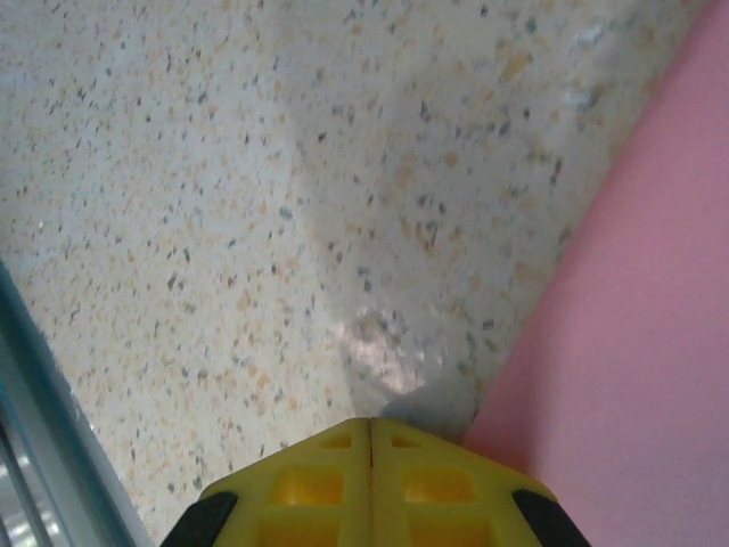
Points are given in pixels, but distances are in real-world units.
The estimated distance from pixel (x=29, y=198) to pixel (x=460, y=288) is 18.9 centimetres.
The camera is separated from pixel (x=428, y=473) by 7.2 centimetres.
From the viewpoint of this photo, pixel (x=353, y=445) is 7.9 centimetres away.
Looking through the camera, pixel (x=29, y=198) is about 18.3 centimetres away.
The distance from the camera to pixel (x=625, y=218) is 6.9 centimetres.
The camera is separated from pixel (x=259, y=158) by 11.5 centimetres.
